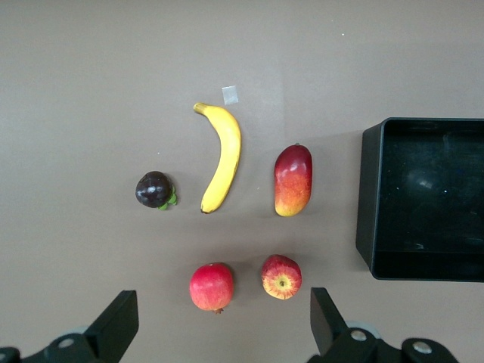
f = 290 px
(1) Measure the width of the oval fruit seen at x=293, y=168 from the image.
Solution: 60 mm
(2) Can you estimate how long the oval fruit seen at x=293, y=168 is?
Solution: 115 mm
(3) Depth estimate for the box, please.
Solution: 527 mm
